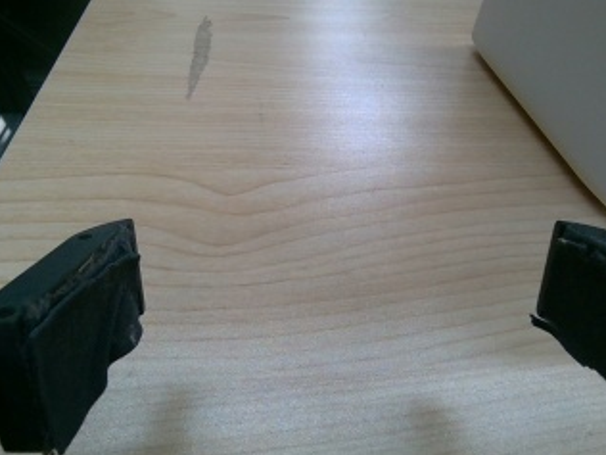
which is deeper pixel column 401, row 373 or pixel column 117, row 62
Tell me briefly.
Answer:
Farther: pixel column 117, row 62
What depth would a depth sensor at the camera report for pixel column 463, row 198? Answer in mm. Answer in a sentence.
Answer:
It's about 179 millimetres away.
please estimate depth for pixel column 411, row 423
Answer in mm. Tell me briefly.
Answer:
Roughly 115 millimetres.
